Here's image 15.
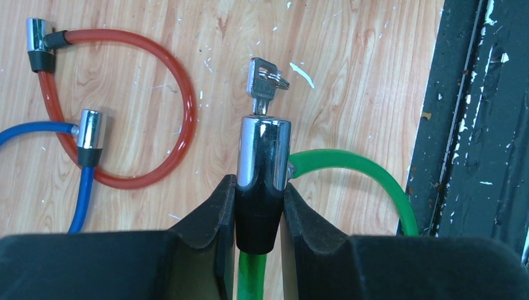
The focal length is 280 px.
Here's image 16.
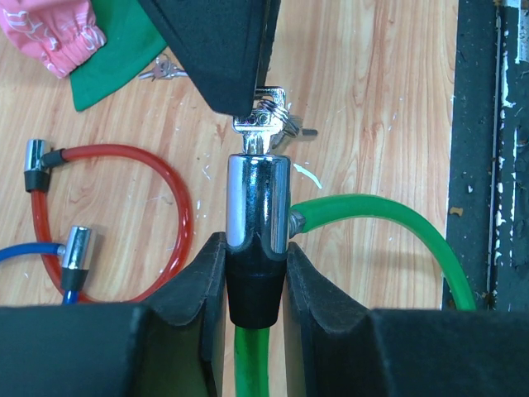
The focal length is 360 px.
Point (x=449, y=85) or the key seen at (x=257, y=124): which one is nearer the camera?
The key seen at (x=257, y=124).
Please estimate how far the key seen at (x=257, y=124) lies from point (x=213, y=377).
0.078 m.
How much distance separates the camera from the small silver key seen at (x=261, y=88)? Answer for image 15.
0.118 m.
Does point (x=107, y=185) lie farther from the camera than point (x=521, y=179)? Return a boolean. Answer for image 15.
True
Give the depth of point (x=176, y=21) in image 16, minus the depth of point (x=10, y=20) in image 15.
-0.264 m.
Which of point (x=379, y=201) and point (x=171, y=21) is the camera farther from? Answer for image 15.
Point (x=171, y=21).
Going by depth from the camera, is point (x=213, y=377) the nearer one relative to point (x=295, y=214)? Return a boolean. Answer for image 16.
True
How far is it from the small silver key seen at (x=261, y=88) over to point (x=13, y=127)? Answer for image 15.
0.368 m.
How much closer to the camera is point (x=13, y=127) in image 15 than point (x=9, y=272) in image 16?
0.062 m.
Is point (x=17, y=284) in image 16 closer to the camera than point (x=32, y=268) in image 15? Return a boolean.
False
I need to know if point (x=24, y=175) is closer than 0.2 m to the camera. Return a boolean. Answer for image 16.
False
